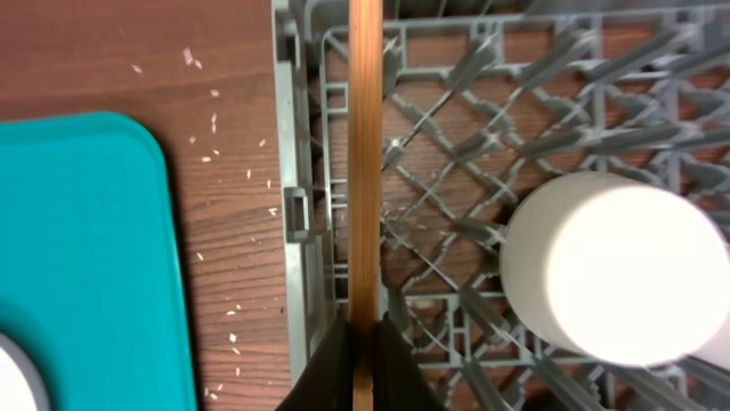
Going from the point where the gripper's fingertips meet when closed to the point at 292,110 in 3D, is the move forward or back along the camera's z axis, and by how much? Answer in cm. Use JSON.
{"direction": "forward", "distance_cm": 9.6}

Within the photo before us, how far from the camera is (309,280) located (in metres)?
0.21

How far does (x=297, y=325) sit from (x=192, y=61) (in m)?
0.23

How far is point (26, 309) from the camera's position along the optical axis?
30.2 centimetres

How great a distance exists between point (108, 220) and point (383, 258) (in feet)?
0.74

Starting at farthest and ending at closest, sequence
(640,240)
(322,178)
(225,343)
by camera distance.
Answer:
(225,343) > (322,178) > (640,240)

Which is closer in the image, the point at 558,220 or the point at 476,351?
the point at 558,220

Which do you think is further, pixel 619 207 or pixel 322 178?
pixel 322 178

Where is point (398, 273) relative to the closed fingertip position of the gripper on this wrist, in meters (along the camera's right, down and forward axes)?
(0.029, 0.019, 0.192)

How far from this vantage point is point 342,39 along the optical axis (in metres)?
0.28

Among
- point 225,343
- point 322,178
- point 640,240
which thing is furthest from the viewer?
point 225,343

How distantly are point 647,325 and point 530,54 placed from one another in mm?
199

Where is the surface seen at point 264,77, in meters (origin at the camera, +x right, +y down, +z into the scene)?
(-0.078, -0.101, 0.294)

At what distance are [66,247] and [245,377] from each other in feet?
0.59

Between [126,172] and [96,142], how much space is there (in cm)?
3.5

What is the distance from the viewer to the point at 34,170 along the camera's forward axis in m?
0.30

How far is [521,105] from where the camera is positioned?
279mm

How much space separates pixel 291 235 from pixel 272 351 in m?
0.15

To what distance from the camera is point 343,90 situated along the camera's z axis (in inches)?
10.89

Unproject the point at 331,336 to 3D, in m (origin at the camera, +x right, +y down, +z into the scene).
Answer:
(-0.007, 0.029, 0.082)

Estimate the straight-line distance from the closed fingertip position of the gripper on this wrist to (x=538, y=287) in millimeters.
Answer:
149

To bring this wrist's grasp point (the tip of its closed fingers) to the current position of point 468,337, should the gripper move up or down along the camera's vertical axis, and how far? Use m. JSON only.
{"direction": "down", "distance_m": 0.066}

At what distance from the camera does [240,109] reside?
295mm

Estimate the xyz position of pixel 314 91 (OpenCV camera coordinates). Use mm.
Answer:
(-35, -83, 276)

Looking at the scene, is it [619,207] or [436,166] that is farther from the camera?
[436,166]

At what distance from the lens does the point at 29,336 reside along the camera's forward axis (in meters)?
0.30

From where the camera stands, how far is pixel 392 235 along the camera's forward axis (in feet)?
0.94
